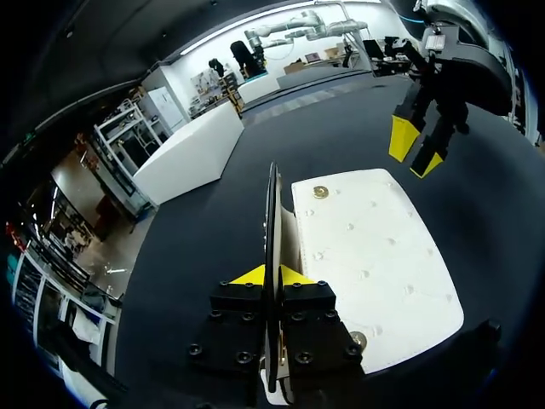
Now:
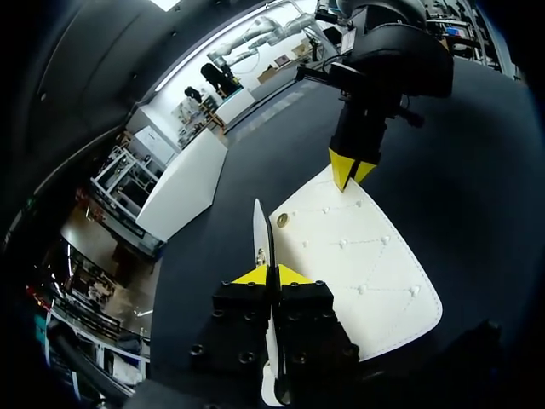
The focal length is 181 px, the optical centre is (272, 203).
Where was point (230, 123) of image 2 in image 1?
[248, 103]
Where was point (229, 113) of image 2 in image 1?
[250, 94]
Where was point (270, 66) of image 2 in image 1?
[299, 59]
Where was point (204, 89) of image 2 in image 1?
[229, 64]
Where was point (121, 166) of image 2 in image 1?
[127, 120]
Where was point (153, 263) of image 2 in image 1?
[135, 223]
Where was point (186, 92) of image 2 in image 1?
[210, 63]
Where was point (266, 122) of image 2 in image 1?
[289, 111]
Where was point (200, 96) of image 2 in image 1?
[223, 71]
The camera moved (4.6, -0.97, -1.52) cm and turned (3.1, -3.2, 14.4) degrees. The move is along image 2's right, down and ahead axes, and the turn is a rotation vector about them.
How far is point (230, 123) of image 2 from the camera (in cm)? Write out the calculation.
Match in image 1: (248, 103)
Lens distortion: too large to triangulate
Estimated depth ≈ 132.6 cm
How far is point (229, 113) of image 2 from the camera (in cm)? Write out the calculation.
Match in image 1: (250, 94)
Lens distortion: too large to triangulate
Estimated depth ≈ 138.5 cm
